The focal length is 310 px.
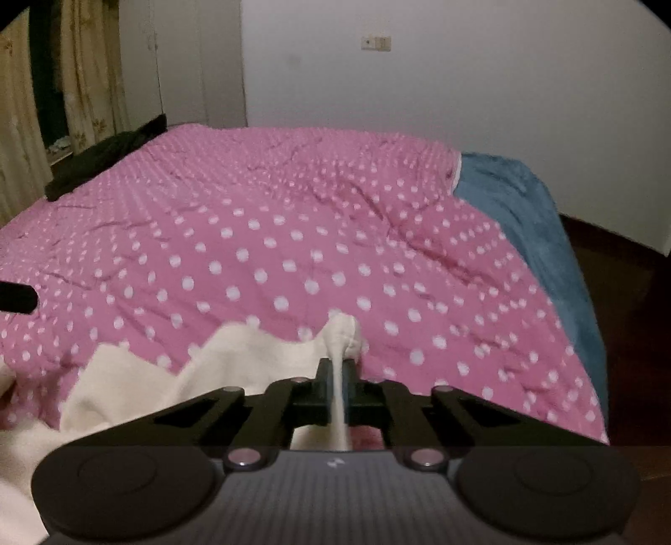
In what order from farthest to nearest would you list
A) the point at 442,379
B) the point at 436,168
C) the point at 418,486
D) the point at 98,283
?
the point at 436,168 → the point at 98,283 → the point at 442,379 → the point at 418,486

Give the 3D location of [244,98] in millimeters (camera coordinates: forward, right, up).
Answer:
(1702, -596, 1259)

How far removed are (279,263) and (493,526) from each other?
211 millimetres

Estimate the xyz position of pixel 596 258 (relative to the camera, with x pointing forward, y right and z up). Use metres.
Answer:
(1.514, 1.719, 0.208)

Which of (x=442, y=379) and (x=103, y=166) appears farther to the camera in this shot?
(x=103, y=166)

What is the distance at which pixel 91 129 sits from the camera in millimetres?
1329

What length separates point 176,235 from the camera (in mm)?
244

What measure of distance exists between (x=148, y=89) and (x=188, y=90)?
1.207 ft

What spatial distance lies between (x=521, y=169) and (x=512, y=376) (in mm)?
788

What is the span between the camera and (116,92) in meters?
1.38

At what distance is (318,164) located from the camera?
22.79 inches

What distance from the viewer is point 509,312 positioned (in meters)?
0.25

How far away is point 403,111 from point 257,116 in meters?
0.99

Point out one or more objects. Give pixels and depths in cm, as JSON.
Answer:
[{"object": "pink dotted bedspread", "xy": [294, 235], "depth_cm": 24.2}, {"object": "blue blanket", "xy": [541, 235], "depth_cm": 48.4}]

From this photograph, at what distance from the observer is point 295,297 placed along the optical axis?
21.4cm

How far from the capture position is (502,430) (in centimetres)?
6.1

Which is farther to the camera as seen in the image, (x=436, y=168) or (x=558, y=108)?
(x=558, y=108)

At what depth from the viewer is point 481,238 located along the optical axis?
355mm
